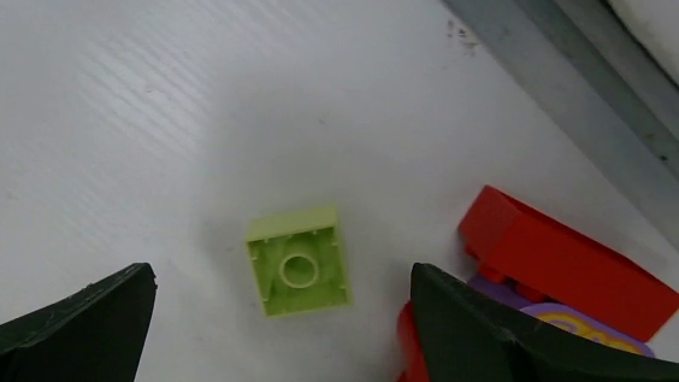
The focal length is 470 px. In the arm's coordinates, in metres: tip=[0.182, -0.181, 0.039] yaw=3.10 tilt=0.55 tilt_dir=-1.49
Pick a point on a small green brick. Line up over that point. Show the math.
Small green brick: at (295, 247)
Going straight down, the gripper lands at: (282, 261)
Offset right in the image: about 0.005 m
Offset up in the image: about 0.004 m
Image right, in the arm's axes = (cos(yaw), sin(yaw)) = (cos(3.10), sin(3.10)) = (-0.999, 0.042)
Image up, in the arm's axes = (-sin(yaw), cos(yaw)) = (-0.042, -0.999)
Move = offset right * image right + offset up * image up = 0.005 * (-0.999, 0.042) + 0.004 * (-0.042, -0.999) = (-0.005, -0.004) m
Target = tip + move = (0.182, -0.181) + (-0.005, -0.004) = (0.177, -0.185) m
Length of the move = sqrt((-0.005)^2 + (-0.004)^2) = 0.006 m
Lined up before the move (within 0.02 m)? 0.006 < 0.02, so yes
